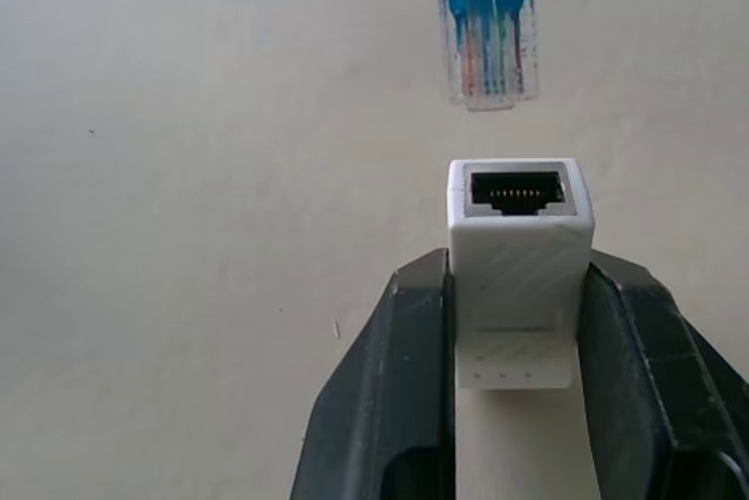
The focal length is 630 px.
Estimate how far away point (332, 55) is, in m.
0.14
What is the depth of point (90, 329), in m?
0.11
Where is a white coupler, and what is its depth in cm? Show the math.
Position in the image: (518, 270)
Edge pixels: (452, 273), (585, 273)
Span in pixels = 585 - 452 = 133 px
Real span ≈ 1.9 cm
Distance = focal length · real span / span in pixels = 630 · 1.9 / 133 = 9.0 cm
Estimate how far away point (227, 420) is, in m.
0.10
